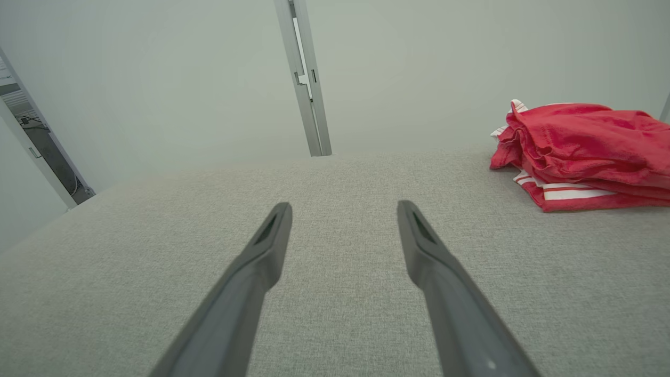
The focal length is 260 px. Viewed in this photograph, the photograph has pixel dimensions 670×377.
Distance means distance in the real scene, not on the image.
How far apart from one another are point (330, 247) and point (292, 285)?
55mm

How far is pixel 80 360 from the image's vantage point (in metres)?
0.23

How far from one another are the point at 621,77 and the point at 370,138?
0.67 m

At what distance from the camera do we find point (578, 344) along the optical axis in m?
0.17

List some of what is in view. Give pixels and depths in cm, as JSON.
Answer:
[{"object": "garment", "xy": [584, 152], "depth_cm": 26.2}]

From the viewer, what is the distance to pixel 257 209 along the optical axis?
0.37 metres

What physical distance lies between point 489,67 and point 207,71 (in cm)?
80.4

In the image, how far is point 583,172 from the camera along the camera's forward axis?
26.1 centimetres

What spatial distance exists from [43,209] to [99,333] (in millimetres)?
904

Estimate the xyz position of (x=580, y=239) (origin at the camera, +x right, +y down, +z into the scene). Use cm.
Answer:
(23.0, 4.8, 24.0)

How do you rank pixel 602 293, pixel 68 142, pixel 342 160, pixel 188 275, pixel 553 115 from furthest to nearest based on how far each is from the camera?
1. pixel 68 142
2. pixel 342 160
3. pixel 553 115
4. pixel 188 275
5. pixel 602 293

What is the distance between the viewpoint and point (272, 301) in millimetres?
240

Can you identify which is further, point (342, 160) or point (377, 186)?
point (342, 160)

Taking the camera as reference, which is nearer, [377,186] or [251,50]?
[377,186]

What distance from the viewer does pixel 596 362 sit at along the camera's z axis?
161mm

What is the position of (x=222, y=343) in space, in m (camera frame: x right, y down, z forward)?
(-0.024, 0.033, 0.056)

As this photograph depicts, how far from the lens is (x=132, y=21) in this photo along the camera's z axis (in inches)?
29.31

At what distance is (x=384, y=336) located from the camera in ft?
0.66
